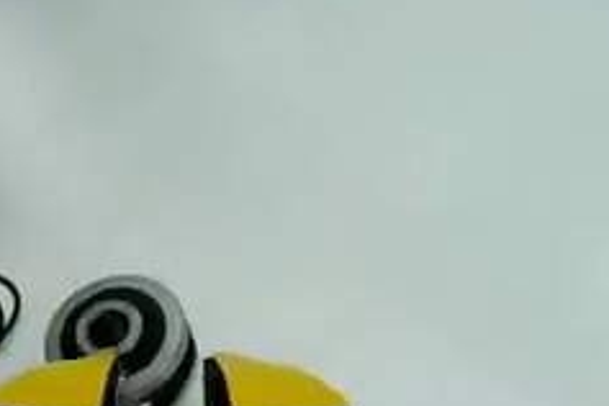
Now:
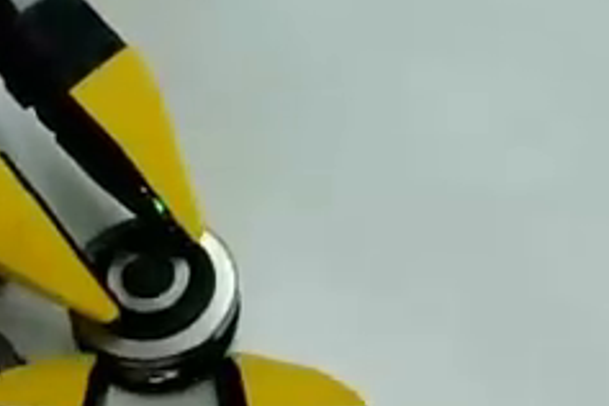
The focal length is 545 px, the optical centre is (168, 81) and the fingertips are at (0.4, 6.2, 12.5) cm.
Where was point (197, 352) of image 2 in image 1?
[162, 388]
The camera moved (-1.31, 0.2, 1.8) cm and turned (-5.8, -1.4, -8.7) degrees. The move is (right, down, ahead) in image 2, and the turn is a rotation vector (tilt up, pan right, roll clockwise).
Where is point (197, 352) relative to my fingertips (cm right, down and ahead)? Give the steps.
In image 1: (162, 388)
Lens distortion: too large to triangulate
Estimated depth ≈ 10.9 cm
Right of the camera ≈ 0.6 cm
Down from the camera ≈ 6.0 cm
From the fingertips = (right, down, depth) - fingertips = (0.6, 6.0, 10.9) - (0.4, 6.2, 12.5) = (0.2, -0.2, -1.6) cm
Between the fingers? yes
